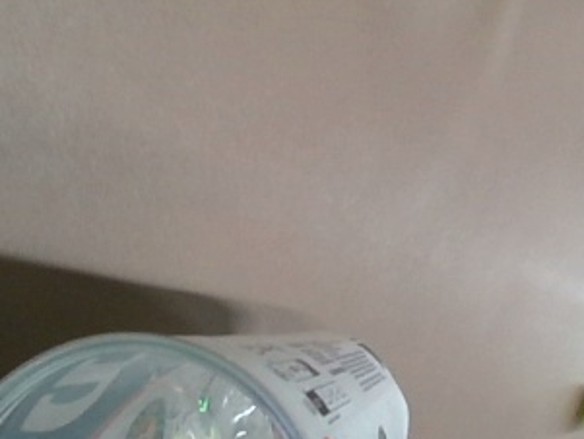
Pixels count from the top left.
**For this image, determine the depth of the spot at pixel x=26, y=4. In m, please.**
0.232 meters

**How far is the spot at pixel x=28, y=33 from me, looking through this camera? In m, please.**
0.235 meters

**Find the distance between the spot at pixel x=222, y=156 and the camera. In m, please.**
0.311 meters

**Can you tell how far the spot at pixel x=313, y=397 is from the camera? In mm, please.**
163 millimeters

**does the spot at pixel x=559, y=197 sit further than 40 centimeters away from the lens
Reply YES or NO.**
YES

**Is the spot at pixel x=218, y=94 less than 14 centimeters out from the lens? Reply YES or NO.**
NO

